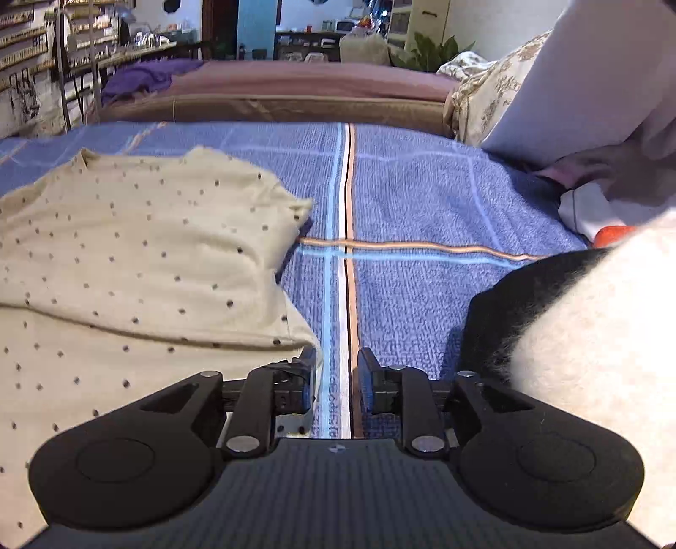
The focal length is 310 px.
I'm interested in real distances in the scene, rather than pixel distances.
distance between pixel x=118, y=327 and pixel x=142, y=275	4.6cm
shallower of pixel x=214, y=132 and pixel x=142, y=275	pixel x=142, y=275
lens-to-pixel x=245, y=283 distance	20.5cm
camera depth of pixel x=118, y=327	16.9cm
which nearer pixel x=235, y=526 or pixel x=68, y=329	pixel x=235, y=526
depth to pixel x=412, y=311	21.9cm
